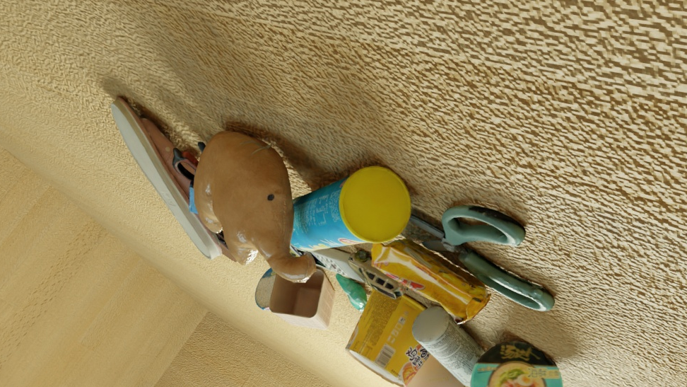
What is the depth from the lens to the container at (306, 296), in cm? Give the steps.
Edge pixels: (270, 298), (333, 298)
Real size across the line of sight ≈ 11.4 cm
Size in the image = 333 - 270 = 63 px
Focal length ≈ 650 px
Depth = focal length · real size / size in the image = 650 · 11.4 / 63 = 117.6 cm
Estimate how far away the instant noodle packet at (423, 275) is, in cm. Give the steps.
Edge pixels: (373, 244), (478, 313)
Real size across the line of sight ≈ 13.3 cm
Size in the image = √((478 - 373)² + (313 - 244)²) = 126 px
Depth = focal length · real size / size in the image = 650 · 13.3 / 126 = 68.6 cm
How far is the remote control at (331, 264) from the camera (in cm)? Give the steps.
Edge pixels: (306, 252), (364, 281)
Real size across the line of sight ≈ 9.9 cm
Size in the image = √((364 - 306)² + (281 - 252)²) = 65 px
Depth = focal length · real size / size in the image = 650 · 9.9 / 65 = 99.0 cm
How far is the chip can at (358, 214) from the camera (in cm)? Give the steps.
Edge pixels: (293, 215), (410, 200)
Real size across the line of sight ≈ 12.6 cm
Size in the image = √((410 - 293)² + (215 - 200)²) = 118 px
Depth = focal length · real size / size in the image = 650 · 12.6 / 118 = 69.4 cm
